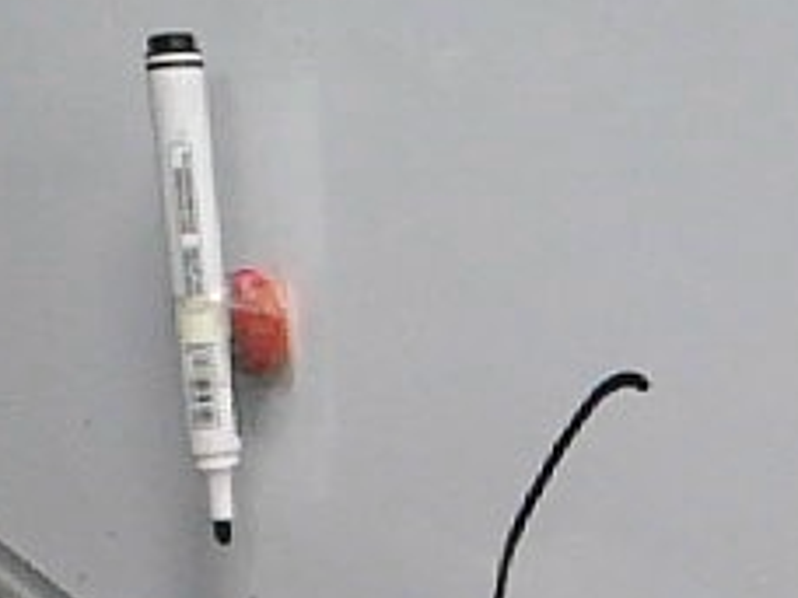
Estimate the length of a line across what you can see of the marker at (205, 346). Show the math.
True size ≈ 13.4 cm
Opposite edges: (171, 32), (227, 540)
Apparent size = √((227 - 171)² + (540 - 32)²) = 511 px
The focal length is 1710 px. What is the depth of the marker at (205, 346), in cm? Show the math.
Distance = focal length × true size / apparent size = 1710 × 13.4 / 511 = 44.8 cm
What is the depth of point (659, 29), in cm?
36.7
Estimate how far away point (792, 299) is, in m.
0.354
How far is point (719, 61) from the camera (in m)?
0.358
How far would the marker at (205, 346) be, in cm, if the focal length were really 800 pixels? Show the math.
Distance = focal length × true size / apparent size = 800 × 13.4 / 511 = 21.0 cm
